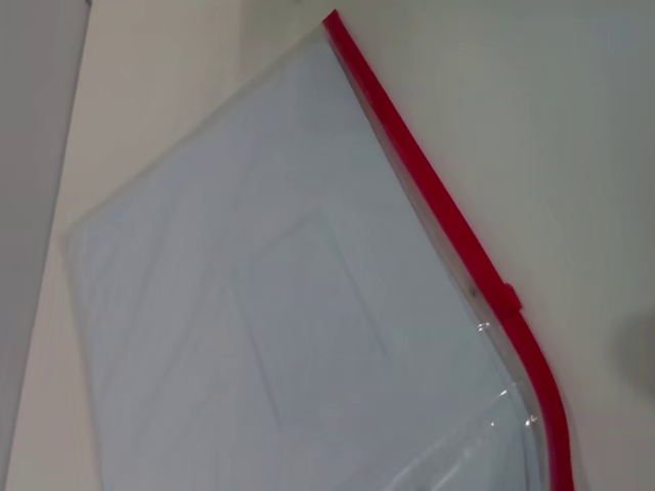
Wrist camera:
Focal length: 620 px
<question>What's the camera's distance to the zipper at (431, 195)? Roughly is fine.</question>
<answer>Estimated at 28 cm.</answer>
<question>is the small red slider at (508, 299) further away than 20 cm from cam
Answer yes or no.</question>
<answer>yes</answer>
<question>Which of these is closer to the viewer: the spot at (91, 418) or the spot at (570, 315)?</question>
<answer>Should be the spot at (570, 315).</answer>
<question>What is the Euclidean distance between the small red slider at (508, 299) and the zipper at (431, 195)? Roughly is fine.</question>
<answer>roughly 6 cm</answer>
